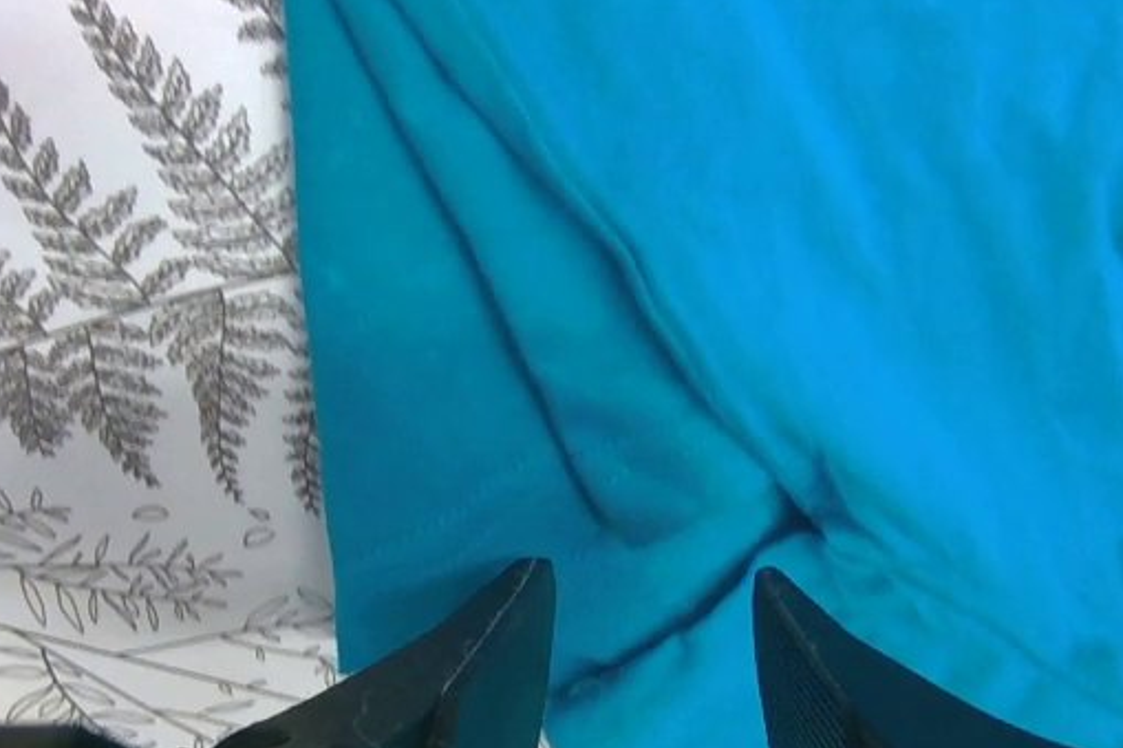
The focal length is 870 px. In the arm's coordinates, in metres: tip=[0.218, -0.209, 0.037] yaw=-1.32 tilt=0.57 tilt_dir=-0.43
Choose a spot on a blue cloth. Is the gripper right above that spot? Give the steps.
Blue cloth: at (927, 279)
Where the gripper would land: (605, 529)
Offset right in the image ≈ 0.068 m
Offset up in the image ≈ 0.044 m
Image right, in the arm's axes = (cos(yaw), sin(yaw)) = (cos(-1.32), sin(-1.32)) = (0.248, -0.969)
Image up, in the arm's axes = (-sin(yaw), cos(yaw)) = (0.969, 0.248)
Move = offset right × image right + offset up × image up = 0.068 × (0.248, -0.969) + 0.044 × (0.969, 0.248) = (0.059, -0.055) m
New position = tip + move = (0.218, -0.209) + (0.059, -0.055) = (0.277, -0.264) m
Distance to move = √(0.059² + (-0.055)²) = 0.081 m
Lined up (within 0.02 m)? 0.081 ≥ 0.02, so no
